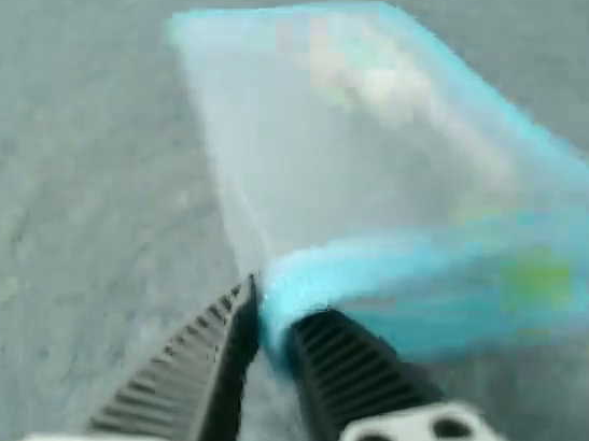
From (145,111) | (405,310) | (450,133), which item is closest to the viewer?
(405,310)

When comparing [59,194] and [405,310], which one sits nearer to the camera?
[405,310]

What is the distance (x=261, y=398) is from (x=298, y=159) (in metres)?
0.099

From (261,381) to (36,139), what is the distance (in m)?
0.181

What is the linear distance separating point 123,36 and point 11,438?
0.227m

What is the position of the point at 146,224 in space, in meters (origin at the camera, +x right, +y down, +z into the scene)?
(-0.068, 0.002, 0.227)

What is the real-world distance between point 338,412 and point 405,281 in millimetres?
50

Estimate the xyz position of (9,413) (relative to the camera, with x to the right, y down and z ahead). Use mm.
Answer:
(-111, 75, 194)

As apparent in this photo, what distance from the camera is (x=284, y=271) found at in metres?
0.117

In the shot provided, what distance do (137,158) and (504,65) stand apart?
0.201m

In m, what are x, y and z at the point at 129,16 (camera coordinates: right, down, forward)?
(-0.105, -0.131, 0.313)

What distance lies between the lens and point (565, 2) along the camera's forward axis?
280mm

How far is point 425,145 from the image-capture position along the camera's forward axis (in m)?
0.212

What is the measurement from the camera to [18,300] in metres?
0.217

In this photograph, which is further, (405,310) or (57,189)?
(57,189)

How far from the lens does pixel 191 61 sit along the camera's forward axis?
0.266 m

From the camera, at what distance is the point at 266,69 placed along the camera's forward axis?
249 millimetres

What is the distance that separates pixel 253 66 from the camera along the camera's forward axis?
251mm

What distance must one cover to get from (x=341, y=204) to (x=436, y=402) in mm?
123

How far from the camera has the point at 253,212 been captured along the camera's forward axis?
20.0cm

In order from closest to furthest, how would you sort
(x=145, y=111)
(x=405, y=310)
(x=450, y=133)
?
(x=405, y=310) → (x=450, y=133) → (x=145, y=111)

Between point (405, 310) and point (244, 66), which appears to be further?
point (244, 66)

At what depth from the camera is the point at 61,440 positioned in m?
0.074
